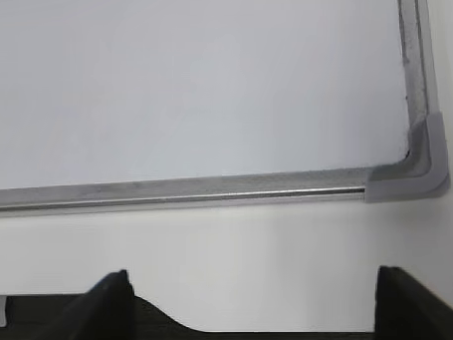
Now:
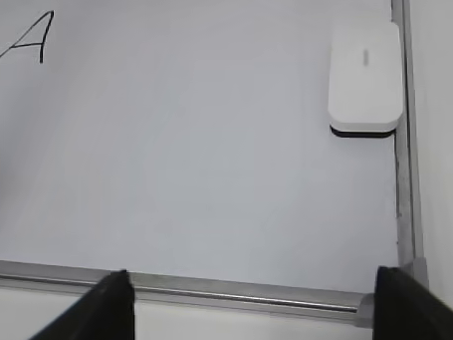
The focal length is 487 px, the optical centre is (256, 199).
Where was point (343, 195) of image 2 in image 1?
[337, 47]
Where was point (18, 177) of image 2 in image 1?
out of view
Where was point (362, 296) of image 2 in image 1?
[370, 171]
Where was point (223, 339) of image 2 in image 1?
[223, 239]
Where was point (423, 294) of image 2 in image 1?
on the gripper
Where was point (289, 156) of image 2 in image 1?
[264, 4]
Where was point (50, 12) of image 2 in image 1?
out of view
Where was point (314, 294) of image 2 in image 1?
[315, 176]
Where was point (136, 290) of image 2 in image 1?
[119, 201]
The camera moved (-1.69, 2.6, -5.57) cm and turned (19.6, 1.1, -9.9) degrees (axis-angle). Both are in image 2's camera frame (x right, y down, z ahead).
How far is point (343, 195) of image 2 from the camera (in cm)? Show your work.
In image 1: (337, 47)
Lens distortion: small
Corrected for the turn = (337, 47) rotated by (-19.6, -1.1, 9.9) degrees = (334, 232)
Shift in y = 232 - 195 = 37 px
Pixels from centre = 232 - 199 = 33 px
Depth = (focal length × move down - pixels from centre × move ahead) / shift = (487 × 2.6 - 33 × (-5.57)) / 37 = (1266.2 - (-183.81)) / 37 = 1450.01 / 37 = 39.2 cm
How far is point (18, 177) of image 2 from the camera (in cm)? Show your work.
In image 1: out of view, so can't triangulate
Depth ≈ 43.6 cm
